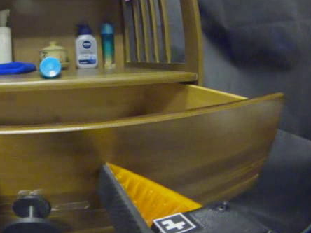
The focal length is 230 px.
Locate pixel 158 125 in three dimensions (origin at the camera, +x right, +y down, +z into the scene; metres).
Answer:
(0.002, 0.007, 0.165)

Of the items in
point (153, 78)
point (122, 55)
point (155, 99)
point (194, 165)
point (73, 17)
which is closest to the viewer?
point (194, 165)

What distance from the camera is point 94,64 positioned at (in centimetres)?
58.4

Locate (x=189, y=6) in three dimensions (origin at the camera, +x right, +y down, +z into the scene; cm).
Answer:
(7.4, -19.2, 32.9)

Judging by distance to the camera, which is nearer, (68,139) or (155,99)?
(68,139)

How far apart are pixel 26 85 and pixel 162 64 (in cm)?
29.0

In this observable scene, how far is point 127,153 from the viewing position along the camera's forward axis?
0.16m

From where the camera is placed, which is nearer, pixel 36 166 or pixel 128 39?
pixel 36 166

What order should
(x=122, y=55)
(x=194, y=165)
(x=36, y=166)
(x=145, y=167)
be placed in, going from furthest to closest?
1. (x=122, y=55)
2. (x=194, y=165)
3. (x=145, y=167)
4. (x=36, y=166)

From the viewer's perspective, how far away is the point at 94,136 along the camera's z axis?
0.14 metres

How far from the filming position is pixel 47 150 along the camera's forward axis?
0.13m

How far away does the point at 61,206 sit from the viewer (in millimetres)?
149

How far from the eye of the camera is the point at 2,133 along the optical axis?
113 millimetres

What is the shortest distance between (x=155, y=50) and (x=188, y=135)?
1.116 ft

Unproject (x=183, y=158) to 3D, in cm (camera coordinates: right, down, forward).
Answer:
(2.6, 4.0, 18.8)

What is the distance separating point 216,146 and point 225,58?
0.76 m

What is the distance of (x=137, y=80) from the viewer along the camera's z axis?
31.3cm

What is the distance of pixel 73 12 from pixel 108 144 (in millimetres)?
559

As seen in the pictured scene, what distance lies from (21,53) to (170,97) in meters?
0.43

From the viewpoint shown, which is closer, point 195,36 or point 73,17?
point 195,36

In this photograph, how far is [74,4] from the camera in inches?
20.99

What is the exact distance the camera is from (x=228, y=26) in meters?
0.80

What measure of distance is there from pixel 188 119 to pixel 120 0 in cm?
56.1
